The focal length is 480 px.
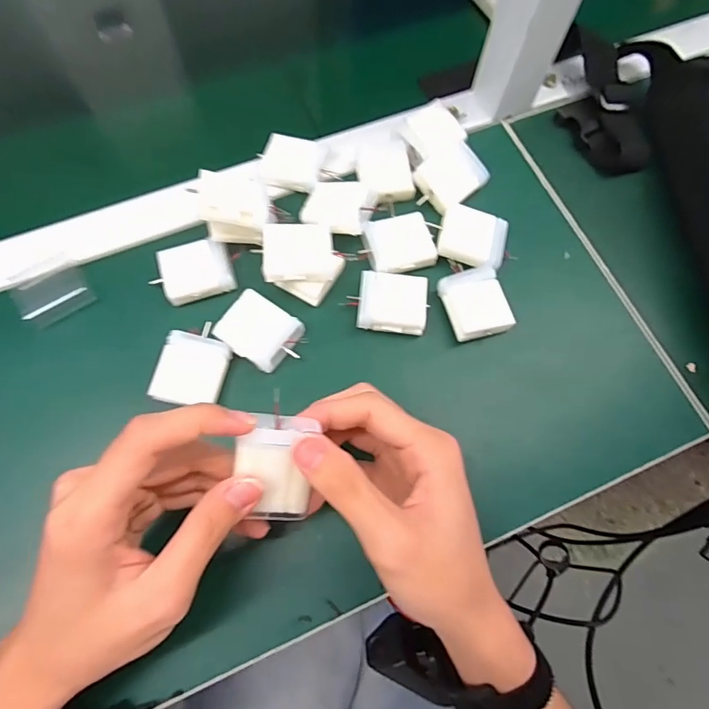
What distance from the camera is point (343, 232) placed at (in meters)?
0.350

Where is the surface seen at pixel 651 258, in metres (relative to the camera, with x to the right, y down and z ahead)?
(0.242, -0.078, 0.389)

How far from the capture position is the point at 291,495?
0.243 meters

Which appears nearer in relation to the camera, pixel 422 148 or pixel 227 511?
pixel 227 511

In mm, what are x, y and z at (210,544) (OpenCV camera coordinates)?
(-67, 89, 223)

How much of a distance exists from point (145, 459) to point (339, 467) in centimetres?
8.5

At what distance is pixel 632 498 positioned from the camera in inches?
39.98

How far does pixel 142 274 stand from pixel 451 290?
0.235 m

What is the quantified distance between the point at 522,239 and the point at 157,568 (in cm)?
33.1

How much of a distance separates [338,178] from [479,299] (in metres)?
0.149

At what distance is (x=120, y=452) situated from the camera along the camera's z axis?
198 millimetres

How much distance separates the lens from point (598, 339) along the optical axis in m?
0.355

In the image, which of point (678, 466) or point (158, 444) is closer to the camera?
point (158, 444)

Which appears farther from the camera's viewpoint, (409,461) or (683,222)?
(683,222)

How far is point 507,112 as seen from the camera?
417mm

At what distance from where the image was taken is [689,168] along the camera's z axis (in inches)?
14.62

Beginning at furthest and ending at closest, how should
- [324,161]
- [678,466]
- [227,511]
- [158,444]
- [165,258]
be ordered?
[678,466] > [324,161] > [165,258] > [227,511] > [158,444]

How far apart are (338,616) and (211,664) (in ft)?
0.261

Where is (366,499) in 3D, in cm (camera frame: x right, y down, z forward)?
(0.6, 6.7, 22.2)

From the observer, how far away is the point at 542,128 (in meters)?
0.425

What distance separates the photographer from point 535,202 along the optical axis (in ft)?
1.272

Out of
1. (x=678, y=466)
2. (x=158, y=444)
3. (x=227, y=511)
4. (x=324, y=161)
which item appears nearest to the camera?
(x=158, y=444)

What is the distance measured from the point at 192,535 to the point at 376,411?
107 mm
